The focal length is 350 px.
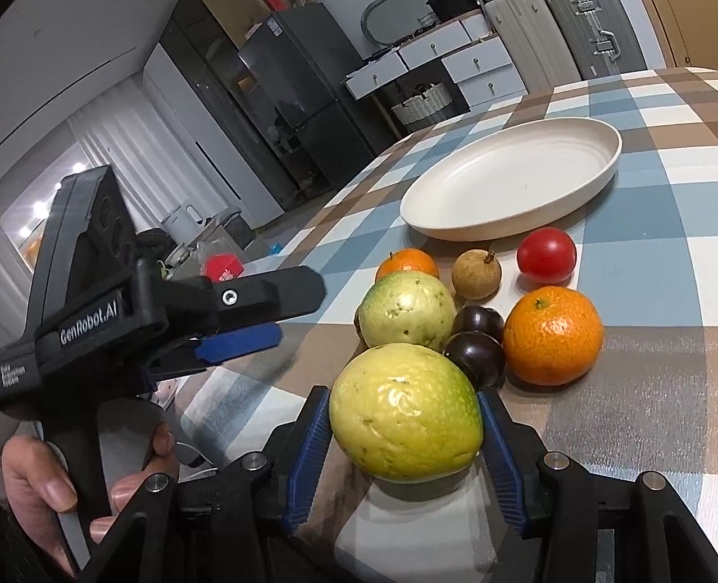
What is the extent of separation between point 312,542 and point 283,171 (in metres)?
3.042

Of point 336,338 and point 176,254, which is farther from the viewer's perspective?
point 176,254

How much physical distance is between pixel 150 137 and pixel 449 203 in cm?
378.3

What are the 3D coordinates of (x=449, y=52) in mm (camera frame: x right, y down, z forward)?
(427, -1274, 1456)

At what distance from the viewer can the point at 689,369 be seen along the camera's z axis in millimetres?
83

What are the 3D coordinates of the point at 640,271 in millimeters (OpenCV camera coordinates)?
(140, -13, 130)

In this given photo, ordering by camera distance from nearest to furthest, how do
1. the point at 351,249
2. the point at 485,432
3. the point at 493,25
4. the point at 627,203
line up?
the point at 485,432 → the point at 627,203 → the point at 351,249 → the point at 493,25

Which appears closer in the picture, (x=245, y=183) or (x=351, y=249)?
(x=351, y=249)

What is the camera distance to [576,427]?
0.102 m

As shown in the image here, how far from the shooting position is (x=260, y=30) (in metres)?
1.761

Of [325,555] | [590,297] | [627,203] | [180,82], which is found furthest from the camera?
[180,82]

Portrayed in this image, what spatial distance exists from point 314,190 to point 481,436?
116.62 inches

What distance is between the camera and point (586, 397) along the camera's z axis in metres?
0.108

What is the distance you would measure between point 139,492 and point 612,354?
0.169 metres

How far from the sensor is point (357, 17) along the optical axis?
1.890m

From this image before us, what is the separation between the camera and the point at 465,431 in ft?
0.308

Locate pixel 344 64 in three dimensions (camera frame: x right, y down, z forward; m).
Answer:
(-0.149, -1.557, 2.003)

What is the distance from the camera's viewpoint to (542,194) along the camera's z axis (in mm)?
229

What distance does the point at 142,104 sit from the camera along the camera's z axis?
9.044 ft

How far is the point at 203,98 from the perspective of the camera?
2547 millimetres

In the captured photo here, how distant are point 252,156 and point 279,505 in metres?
3.214

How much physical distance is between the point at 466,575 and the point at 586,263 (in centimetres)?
16.3

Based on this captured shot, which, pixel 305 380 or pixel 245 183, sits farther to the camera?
pixel 245 183
